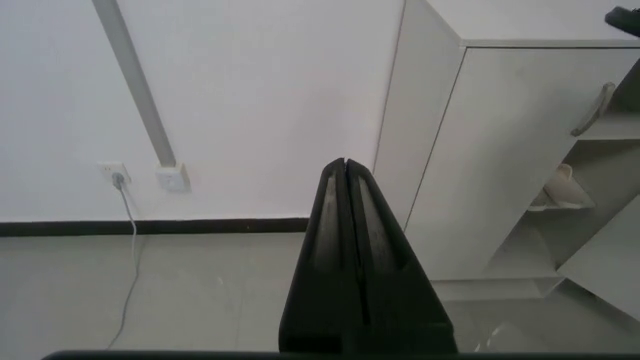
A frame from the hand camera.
Which is the far one, the point at column 208, row 54 or the point at column 91, row 185?
Answer: point at column 91, row 185
How far into the scene is the point at column 480, row 270, counting from the camera (cm)? Digits only.
Answer: 75.9
Checking: how far is the point at column 479, row 337 from my camera right now (cm)? Digits only.
Answer: 82.6
What is the Euclidean distance between the point at column 479, row 35 and the point at column 480, row 270 (cm)? Digits only.
Answer: 56.9
Can you tell how far the point at column 374, row 153 is from the camera (cm)? Digits only.
Answer: 80.7
